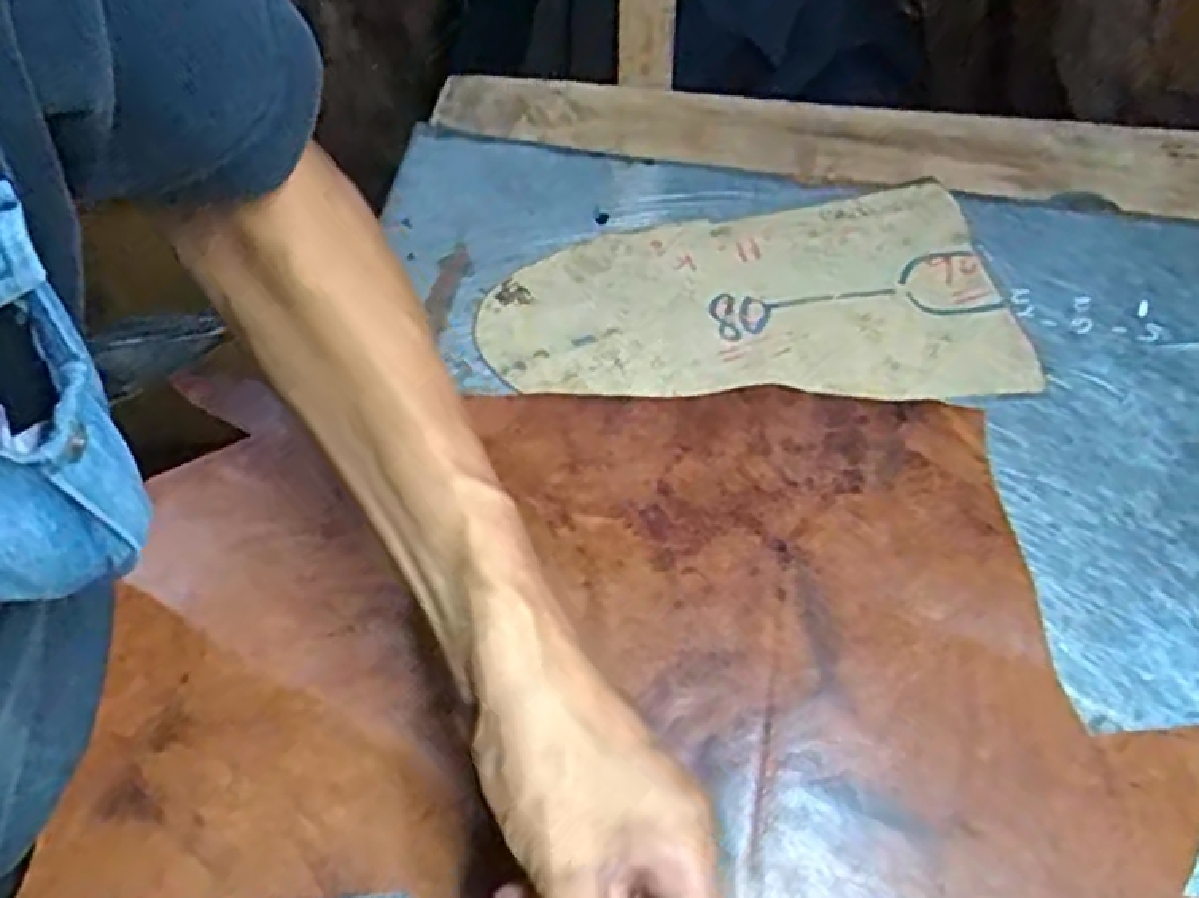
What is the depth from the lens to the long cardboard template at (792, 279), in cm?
52.9
